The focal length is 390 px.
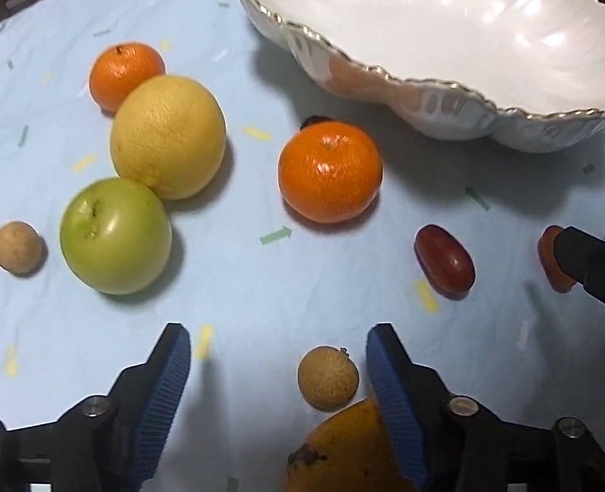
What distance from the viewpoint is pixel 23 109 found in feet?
0.70

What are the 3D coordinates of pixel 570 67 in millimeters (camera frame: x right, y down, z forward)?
(201, -128, 216)

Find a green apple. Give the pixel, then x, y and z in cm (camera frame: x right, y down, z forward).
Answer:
(116, 235), at (-6.9, -0.3, 13.3)

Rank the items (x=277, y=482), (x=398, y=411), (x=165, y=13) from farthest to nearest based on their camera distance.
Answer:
(x=165, y=13)
(x=277, y=482)
(x=398, y=411)

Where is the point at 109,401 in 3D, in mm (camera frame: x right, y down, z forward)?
(-41, 34, 72)

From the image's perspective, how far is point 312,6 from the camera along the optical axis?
24.1 centimetres

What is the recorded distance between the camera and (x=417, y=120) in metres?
0.16

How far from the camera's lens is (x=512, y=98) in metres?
0.21

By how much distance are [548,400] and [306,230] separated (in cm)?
13.8

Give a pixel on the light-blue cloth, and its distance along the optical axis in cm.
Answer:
(41, 359), 14.5 cm

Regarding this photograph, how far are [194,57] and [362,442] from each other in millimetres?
241

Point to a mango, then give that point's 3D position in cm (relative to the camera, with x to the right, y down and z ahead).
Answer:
(350, 474), at (1.5, 6.9, 10.3)

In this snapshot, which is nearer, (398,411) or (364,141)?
(398,411)

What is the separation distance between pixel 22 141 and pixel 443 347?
27.0 centimetres

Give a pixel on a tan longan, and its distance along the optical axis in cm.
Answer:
(327, 377), 13.3 cm

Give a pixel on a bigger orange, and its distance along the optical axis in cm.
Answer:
(329, 172), 15.5 cm

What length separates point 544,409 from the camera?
5.44 inches

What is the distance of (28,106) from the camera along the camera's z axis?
21.6cm

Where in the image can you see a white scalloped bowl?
(525, 130)

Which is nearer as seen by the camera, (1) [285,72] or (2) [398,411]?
(2) [398,411]

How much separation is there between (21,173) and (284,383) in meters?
0.20

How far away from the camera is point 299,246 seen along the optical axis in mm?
175

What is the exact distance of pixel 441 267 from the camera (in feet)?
0.52
